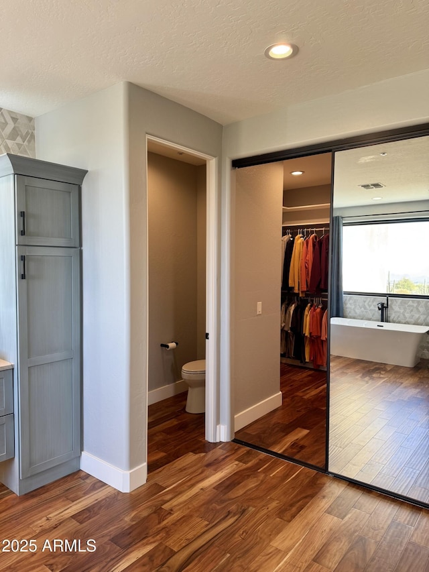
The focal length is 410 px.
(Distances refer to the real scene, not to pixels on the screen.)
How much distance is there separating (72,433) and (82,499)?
47 centimetres

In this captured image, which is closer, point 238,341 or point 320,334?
point 238,341

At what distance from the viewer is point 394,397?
2572mm

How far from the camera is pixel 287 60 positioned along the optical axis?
2.23 m

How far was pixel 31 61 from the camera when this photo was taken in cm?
227

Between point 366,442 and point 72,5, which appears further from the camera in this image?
point 366,442

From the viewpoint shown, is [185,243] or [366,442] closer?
[366,442]

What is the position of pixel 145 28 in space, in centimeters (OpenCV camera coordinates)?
(-33, -121, 193)

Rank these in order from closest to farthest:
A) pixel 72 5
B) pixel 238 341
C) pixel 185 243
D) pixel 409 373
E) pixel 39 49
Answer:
1. pixel 72 5
2. pixel 39 49
3. pixel 409 373
4. pixel 238 341
5. pixel 185 243

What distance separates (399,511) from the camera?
2420 millimetres

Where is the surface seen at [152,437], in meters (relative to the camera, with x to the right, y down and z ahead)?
(-0.52, 1.27, 3.42)

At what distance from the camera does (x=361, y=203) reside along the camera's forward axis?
2629 millimetres

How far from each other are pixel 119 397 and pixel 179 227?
237cm

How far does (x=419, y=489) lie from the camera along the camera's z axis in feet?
8.16

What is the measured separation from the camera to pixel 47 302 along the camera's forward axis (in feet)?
8.82

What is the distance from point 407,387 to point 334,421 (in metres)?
0.59

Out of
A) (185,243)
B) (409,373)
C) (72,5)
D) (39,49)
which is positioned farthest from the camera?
(185,243)

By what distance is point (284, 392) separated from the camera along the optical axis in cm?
461

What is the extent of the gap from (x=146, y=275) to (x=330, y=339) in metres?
1.35

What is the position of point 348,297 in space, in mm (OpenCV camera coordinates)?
(899, 76, 2730)

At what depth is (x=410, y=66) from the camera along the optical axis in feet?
7.50

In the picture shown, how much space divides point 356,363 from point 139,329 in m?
1.48

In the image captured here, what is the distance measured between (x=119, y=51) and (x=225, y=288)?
5.96 ft
